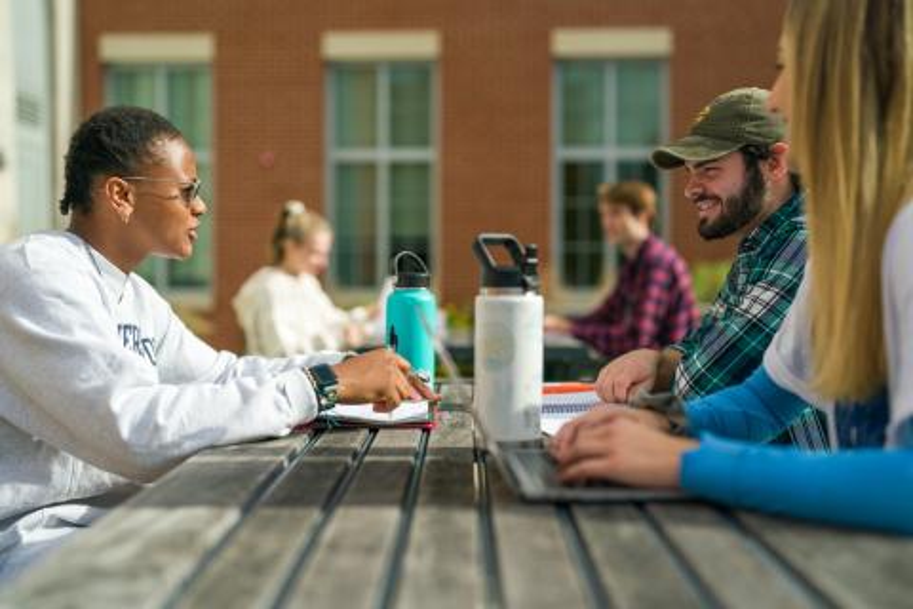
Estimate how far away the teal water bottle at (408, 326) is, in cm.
271.1
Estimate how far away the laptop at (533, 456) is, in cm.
168.6
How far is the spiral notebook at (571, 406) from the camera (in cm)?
269.1
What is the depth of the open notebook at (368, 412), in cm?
252.3
